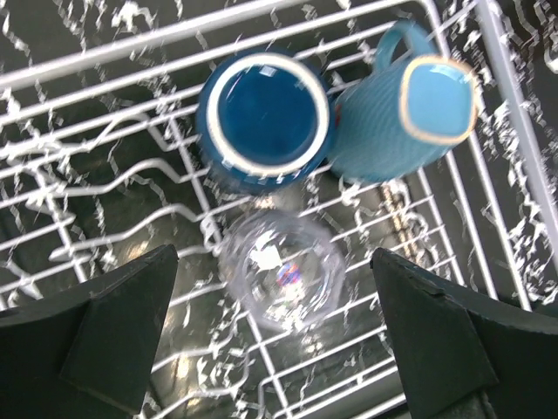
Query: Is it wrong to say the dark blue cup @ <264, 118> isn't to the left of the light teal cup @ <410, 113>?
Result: yes
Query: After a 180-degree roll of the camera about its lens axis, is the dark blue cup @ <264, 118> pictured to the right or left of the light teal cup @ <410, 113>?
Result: right
